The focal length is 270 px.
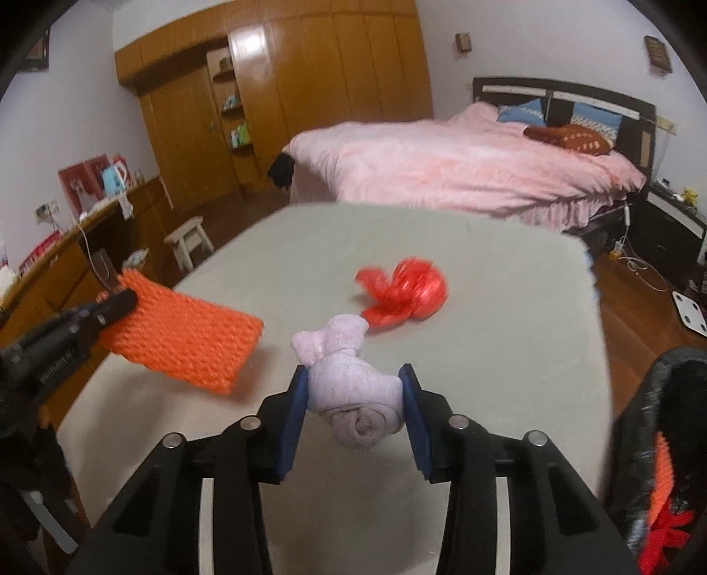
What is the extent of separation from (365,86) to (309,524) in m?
3.552

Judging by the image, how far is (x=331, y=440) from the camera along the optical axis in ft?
0.555

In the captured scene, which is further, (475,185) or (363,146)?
(363,146)

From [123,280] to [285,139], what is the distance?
3.069m

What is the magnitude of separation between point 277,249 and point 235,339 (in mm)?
260

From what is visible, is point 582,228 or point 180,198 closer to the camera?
point 582,228

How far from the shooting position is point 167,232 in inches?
66.70

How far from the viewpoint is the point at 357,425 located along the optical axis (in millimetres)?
96

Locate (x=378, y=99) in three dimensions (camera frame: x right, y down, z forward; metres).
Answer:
(0.297, -2.441, 2.608)

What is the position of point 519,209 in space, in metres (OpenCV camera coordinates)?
(0.472, -0.263, 0.639)

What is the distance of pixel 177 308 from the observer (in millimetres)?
166

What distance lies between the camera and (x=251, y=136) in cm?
242.4

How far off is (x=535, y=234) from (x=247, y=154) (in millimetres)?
3246

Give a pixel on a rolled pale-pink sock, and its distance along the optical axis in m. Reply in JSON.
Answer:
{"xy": [349, 398], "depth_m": 0.098}

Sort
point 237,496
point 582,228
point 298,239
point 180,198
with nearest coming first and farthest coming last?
point 237,496
point 298,239
point 582,228
point 180,198

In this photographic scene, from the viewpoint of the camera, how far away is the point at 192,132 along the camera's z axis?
2.509m

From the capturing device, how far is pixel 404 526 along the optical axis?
116 millimetres

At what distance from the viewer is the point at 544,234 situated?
0.325m
